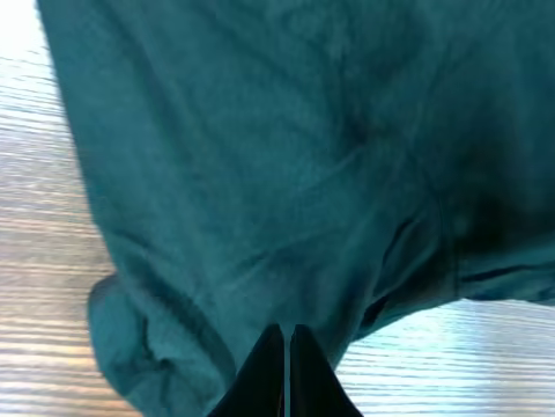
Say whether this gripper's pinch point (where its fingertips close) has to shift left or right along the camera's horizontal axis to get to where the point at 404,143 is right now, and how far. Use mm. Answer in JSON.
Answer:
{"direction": "right", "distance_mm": 56}

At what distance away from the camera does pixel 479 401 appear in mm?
268

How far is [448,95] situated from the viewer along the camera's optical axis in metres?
0.167

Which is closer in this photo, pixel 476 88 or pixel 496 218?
pixel 476 88

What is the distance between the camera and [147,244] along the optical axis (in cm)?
16.7

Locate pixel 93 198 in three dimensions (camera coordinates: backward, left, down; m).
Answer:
(-0.158, 0.076, -0.004)

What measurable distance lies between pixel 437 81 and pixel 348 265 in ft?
0.308

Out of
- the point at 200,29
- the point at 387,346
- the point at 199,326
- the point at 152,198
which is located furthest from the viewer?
the point at 387,346

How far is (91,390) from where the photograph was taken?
0.670ft

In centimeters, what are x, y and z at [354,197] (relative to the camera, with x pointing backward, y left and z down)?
(-17.5, -3.6, -0.5)

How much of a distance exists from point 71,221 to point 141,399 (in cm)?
9.6

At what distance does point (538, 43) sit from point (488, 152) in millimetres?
52

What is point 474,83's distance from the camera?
16.7 cm

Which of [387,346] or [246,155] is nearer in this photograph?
[246,155]

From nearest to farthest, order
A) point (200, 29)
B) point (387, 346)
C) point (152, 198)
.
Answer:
point (200, 29)
point (152, 198)
point (387, 346)

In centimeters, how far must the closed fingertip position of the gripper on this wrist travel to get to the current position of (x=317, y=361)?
2.4

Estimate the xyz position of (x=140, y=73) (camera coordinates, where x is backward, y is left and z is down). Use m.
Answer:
(-0.141, 0.051, -0.050)

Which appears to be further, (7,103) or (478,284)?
(478,284)

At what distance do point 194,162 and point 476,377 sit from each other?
24.1 cm

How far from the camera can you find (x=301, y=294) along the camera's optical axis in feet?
0.606

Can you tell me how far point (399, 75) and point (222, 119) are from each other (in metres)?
0.078

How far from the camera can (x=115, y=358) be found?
181 millimetres

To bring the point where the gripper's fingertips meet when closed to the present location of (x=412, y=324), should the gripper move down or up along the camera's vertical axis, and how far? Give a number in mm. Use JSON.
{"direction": "down", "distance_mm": 36}

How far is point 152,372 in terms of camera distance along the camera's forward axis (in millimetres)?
188

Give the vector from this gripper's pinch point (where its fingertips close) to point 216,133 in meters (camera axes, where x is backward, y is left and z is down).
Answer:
(-0.060, 0.027, -0.065)

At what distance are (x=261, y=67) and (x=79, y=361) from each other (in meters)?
0.171

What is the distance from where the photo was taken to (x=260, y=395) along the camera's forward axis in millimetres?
61
